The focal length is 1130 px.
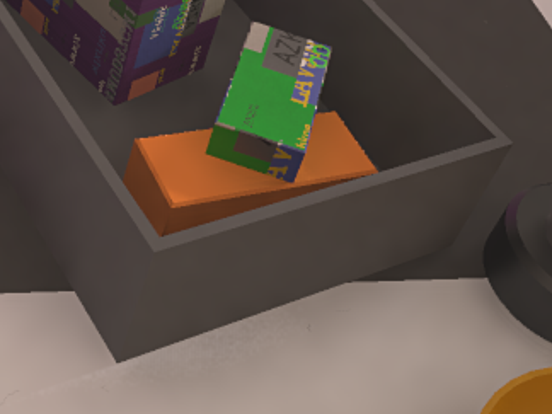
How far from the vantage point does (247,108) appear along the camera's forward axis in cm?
53.3

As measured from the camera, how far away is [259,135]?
20.50 inches

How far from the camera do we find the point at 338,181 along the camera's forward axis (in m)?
0.551

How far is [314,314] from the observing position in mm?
540

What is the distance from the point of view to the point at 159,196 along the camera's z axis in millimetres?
514

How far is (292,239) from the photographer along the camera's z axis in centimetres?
49.2

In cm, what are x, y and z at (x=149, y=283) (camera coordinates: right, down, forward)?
(-5.1, 3.1, 45.1)

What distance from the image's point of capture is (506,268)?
56.9 centimetres

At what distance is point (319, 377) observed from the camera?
0.516 m

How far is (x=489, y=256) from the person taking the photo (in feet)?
1.919
